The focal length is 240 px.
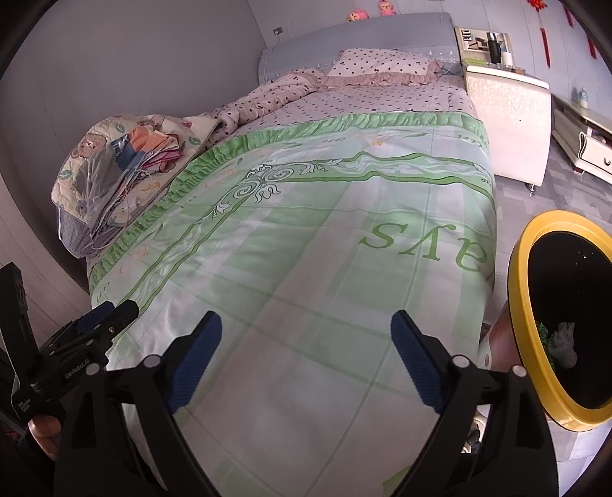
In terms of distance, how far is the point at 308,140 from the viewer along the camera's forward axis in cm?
67.3

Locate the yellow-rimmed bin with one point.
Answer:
(516,287)

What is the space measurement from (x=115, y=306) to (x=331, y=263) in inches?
17.79

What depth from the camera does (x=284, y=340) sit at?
226mm

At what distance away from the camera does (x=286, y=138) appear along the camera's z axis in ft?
2.501

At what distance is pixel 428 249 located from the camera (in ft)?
0.799

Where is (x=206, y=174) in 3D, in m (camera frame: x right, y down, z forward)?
(-0.352, -0.260, 0.742)

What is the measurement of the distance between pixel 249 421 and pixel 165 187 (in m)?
0.939

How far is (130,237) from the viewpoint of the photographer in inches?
22.86

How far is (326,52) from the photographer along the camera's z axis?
151.9 centimetres

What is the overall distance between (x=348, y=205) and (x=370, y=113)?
1.703ft

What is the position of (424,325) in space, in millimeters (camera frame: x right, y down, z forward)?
(107, 70, 188)

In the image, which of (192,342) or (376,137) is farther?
(376,137)

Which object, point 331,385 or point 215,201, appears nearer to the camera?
point 331,385

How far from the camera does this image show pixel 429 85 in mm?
931

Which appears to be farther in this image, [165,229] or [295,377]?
[165,229]

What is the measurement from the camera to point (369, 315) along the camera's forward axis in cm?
21.4

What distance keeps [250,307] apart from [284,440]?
16.1 cm
